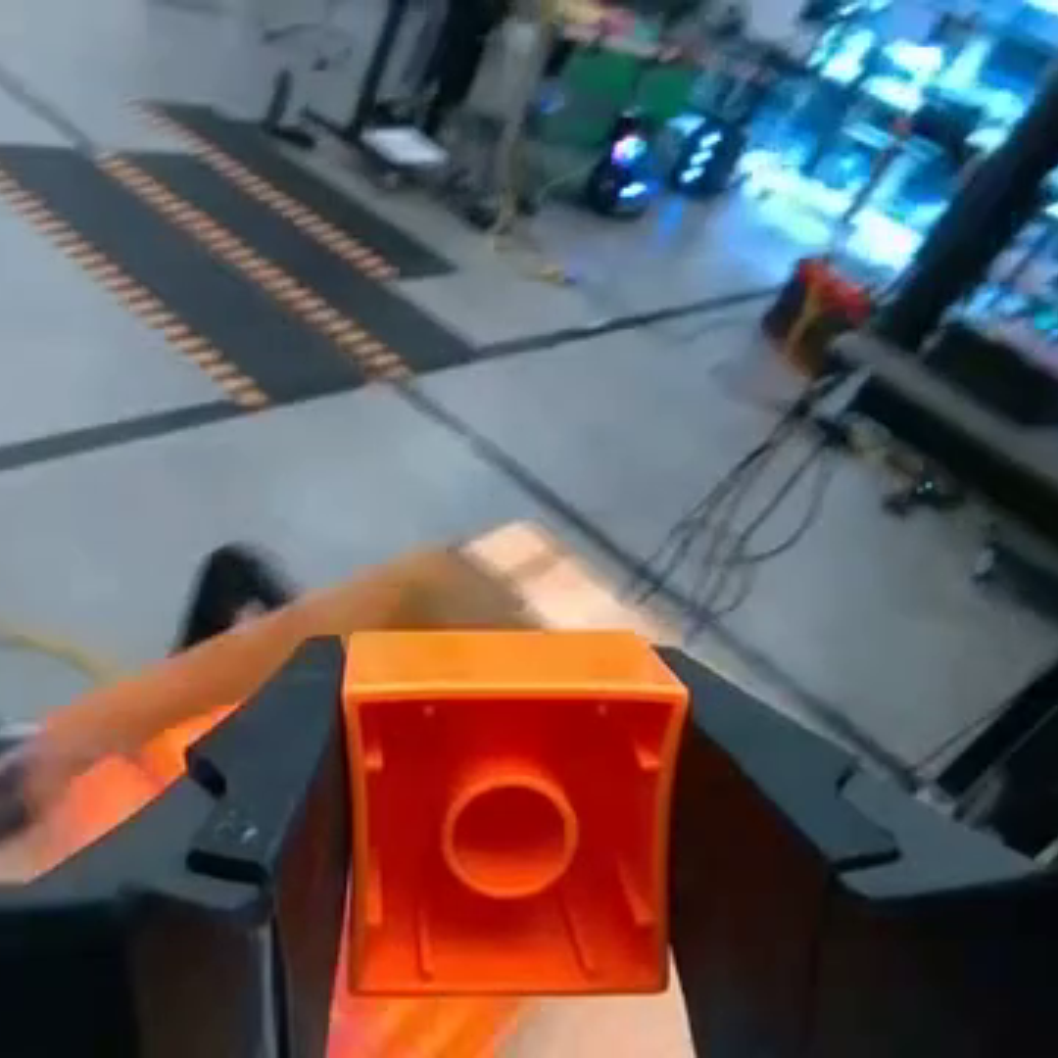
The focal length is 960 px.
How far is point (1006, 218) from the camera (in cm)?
84.1
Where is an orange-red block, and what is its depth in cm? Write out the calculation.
Pixel: (509, 824)
Edges: (512, 630), (520, 994)
Apparent size = sqrt((520 - 512)**2 + (994 - 630)**2) = 364 px
Actual size ~ 3.4 cm
Distance = focal length * actual size / apparent size = 960 * 3.4 / 364 = 9.0 cm
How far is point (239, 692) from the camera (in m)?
0.422
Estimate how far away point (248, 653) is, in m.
0.418
